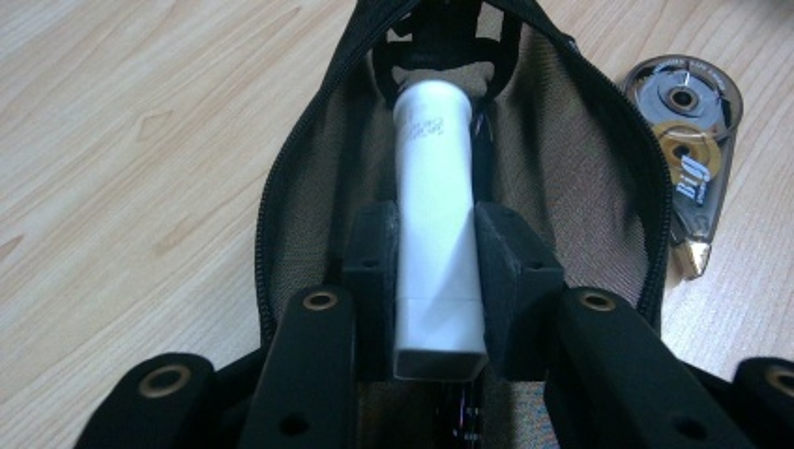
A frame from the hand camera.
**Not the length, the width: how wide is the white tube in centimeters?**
2 cm

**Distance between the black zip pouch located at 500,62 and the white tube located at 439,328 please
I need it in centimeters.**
12 cm

